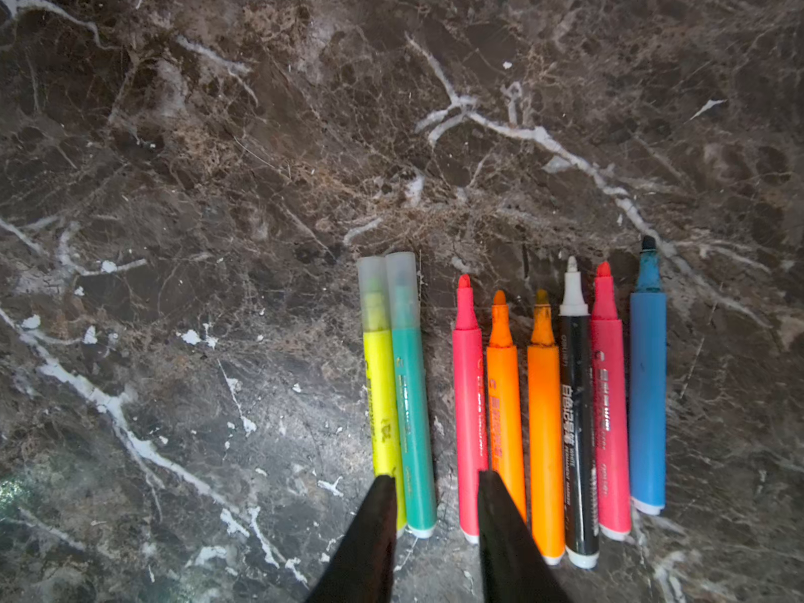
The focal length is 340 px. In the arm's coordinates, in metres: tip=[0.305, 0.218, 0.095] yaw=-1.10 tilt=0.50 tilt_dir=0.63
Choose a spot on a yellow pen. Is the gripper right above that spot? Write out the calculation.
Yellow pen: pixel (372, 269)
Where the gripper would land: (451, 408)
Error right in the image ≈ -0.039 m
Error up in the image ≈ 0.067 m
Image right, in the arm's axes = (cos(yaw), sin(yaw)) = (cos(-1.10), sin(-1.10)) = (0.454, -0.891)
Image up, in the arm's axes = (-sin(yaw), cos(yaw)) = (0.891, 0.454)
Move = error right × image right + error up × image up = -0.039 × (0.454, -0.891) + 0.067 × (0.891, 0.454) = (0.042, 0.065) m
Target = tip + move = (0.305, 0.218) + (0.042, 0.065) = (0.347, 0.283) m
Distance to move = √(0.042² + 0.065²) = 0.077 m
Lined up (within 0.02 m)? 0.077 ≥ 0.02, so no
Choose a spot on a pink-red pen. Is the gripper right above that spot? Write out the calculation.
Pink-red pen: pixel (466, 342)
Where the gripper would land: (451, 408)
Error right in the image ≈ 0.008 m
Error up in the image ≈ 0.034 m
Image right, in the arm's axes = (cos(yaw), sin(yaw)) = (cos(-1.10), sin(-1.10)) = (0.454, -0.891)
Image up, in the arm's axes = (-sin(yaw), cos(yaw)) = (0.891, 0.454)
Move = error right × image right + error up × image up = 0.008 × (0.454, -0.891) + 0.034 × (0.891, 0.454) = (0.034, 0.008) m
Target = tip + move = (0.305, 0.218) + (0.034, 0.008) = (0.339, 0.226) m
Distance to move = √(0.034² + 0.008²) = 0.035 m
Lined up (within 0.02 m)? 0.035 ≥ 0.02, so no
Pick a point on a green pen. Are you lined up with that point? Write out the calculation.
Green pen: pixel (402, 267)
Where the gripper would land: (451, 408)
Error right in the image ≈ -0.024 m
Error up in the image ≈ 0.068 m
Image right, in the arm's axes = (cos(yaw), sin(yaw)) = (cos(-1.10), sin(-1.10)) = (0.454, -0.891)
Image up, in the arm's axes = (-sin(yaw), cos(yaw)) = (0.891, 0.454)
Move = error right × image right + error up × image up = -0.024 × (0.454, -0.891) + 0.068 × (0.891, 0.454) = (0.050, 0.052) m
Target = tip + move = (0.305, 0.218) + (0.050, 0.052) = (0.355, 0.270) m
Distance to move = √(0.050² + 0.052²) = 0.072 m
Lined up (within 0.02 m)? 0.072 ≥ 0.02, so no
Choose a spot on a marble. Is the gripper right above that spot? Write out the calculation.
Marble: pixel (198, 149)
Where the gripper would land: (451, 408)
Error right in the image ≈ -0.144 m
Error up in the image ≈ 0.132 m
Image right, in the arm's axes = (cos(yaw), sin(yaw)) = (cos(-1.10), sin(-1.10)) = (0.454, -0.891)
Image up, in the arm's axes = (-sin(yaw), cos(yaw)) = (0.891, 0.454)
Move = error right × image right + error up × image up = -0.144 × (0.454, -0.891) + 0.132 × (0.891, 0.454) = (0.052, 0.188) m
Target = tip + move = (0.305, 0.218) + (0.052, 0.188) = (0.357, 0.406) m
Distance to move = √(0.052² + 0.188²) = 0.195 m
Lined up (within 0.02 m)? 0.195 ≥ 0.02, so no
